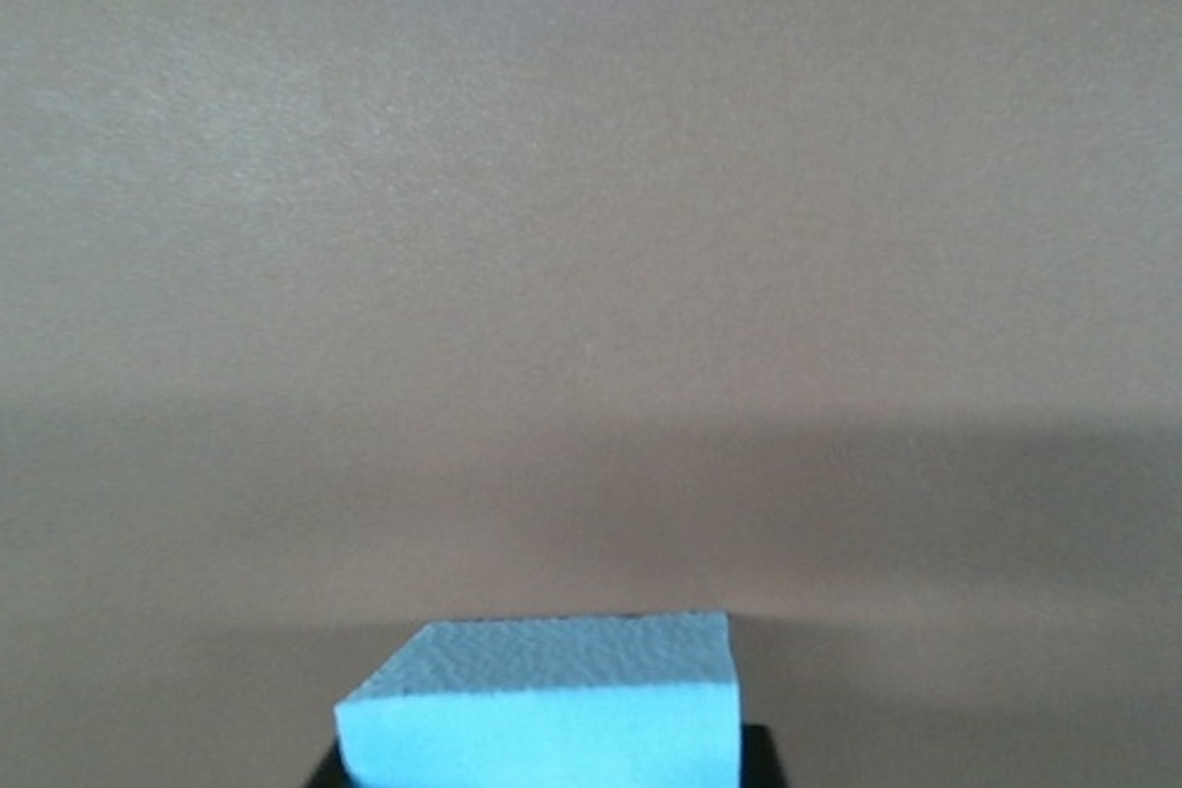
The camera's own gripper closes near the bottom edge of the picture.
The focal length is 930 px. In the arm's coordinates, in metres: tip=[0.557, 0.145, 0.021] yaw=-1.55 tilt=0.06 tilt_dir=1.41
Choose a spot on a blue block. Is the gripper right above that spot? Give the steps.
Blue block: pixel (541, 765)
Where the gripper would land: (564, 769)
Error right in the image ≈ 0.000 m
Error up in the image ≈ 0.015 m
Image right, in the arm's axes = (cos(yaw), sin(yaw)) = (cos(-1.55), sin(-1.55)) = (0.021, -1.000)
Image up, in the arm's axes = (-sin(yaw), cos(yaw)) = (1.000, 0.021)
Move = error right × image right + error up × image up = 0.000 × (0.021, -1.000) + 0.015 × (1.000, 0.021) = (0.015, 0.000) m
Goal = tip + move = (0.557, 0.145) + (0.015, 0.000) = (0.572, 0.145) m
Length of the move = √(0.015² + 0.000²) = 0.015 m
Lined up (within 0.02 m)? 0.015 < 0.02, so yes
